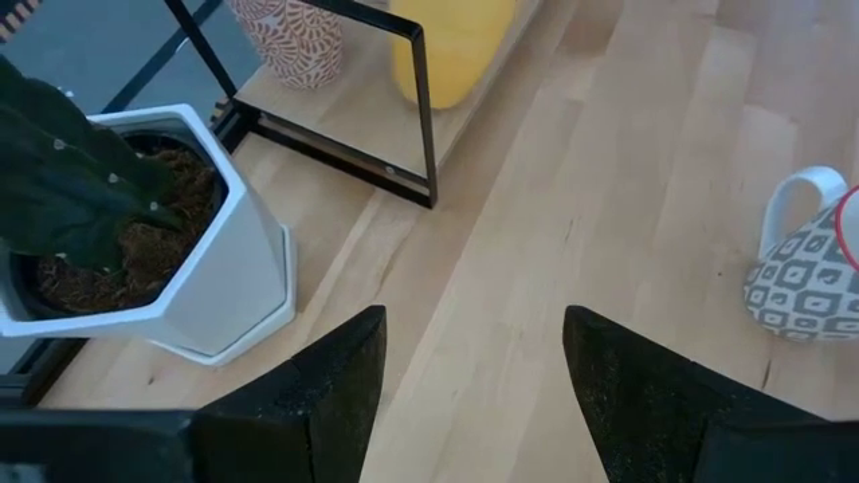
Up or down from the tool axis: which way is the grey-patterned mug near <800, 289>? down
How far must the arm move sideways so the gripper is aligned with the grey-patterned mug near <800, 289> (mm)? 222 mm right
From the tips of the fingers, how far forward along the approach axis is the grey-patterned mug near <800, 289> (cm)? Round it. 15 cm
